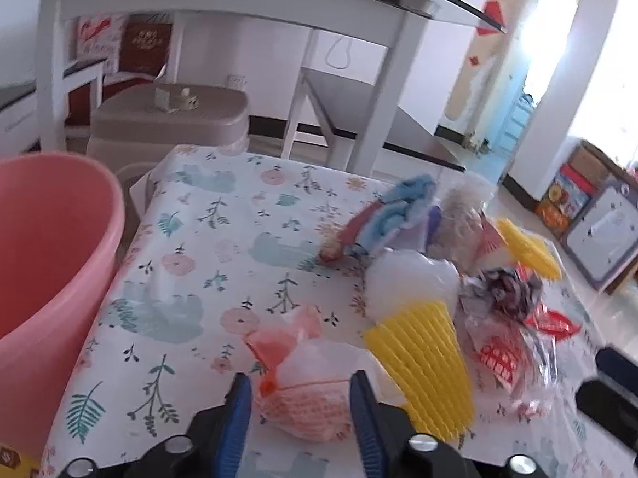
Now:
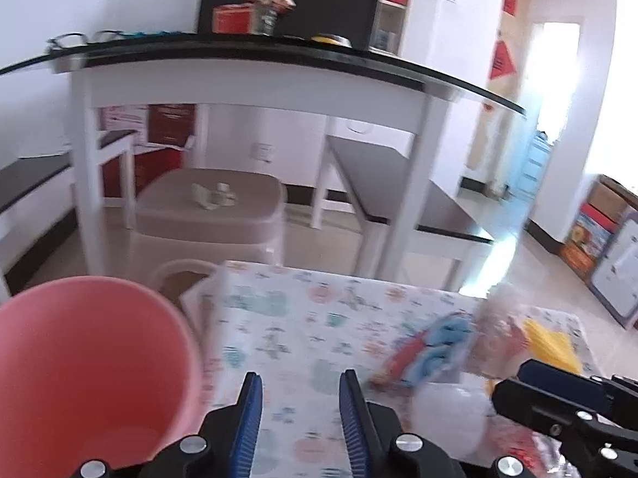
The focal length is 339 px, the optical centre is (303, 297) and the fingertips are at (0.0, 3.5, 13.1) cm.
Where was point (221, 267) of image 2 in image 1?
[171, 152]
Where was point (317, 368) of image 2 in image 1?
[260, 240]
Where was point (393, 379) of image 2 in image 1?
[344, 246]
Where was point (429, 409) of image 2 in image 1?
[386, 276]
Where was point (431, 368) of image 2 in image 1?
[387, 227]
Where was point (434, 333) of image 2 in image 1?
[392, 192]
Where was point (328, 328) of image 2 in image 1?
[277, 207]
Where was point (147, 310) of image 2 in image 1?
[91, 184]
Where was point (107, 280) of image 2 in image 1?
[55, 156]
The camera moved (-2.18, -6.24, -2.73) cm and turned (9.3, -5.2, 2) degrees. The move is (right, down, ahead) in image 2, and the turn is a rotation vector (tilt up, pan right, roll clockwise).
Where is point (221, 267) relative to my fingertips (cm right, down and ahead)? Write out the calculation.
In image 1: (171, 152)
Lens distortion: too large to triangulate
Depth ≈ 37.3 cm
Right of the camera ≈ -9.2 cm
Down from the camera ≈ -3.4 cm
From the fingertips = (right, down, depth) − fingertips = (-9.2, -3.4, 37.3) − (0.0, 3.5, 13.1) = (-9.2, -6.9, 24.2) cm
Between the fingers? no
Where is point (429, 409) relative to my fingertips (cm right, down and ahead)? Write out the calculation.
In image 1: (386, 276)
Lens distortion: too large to triangulate
Depth ≈ 22.5 cm
Right of the camera ≈ 9.2 cm
Down from the camera ≈ 8.2 cm
From the fingertips = (right, down, depth) − fingertips = (9.2, 8.2, 22.5) − (0.0, 3.5, 13.1) = (9.2, 4.7, 9.4) cm
Between the fingers? no
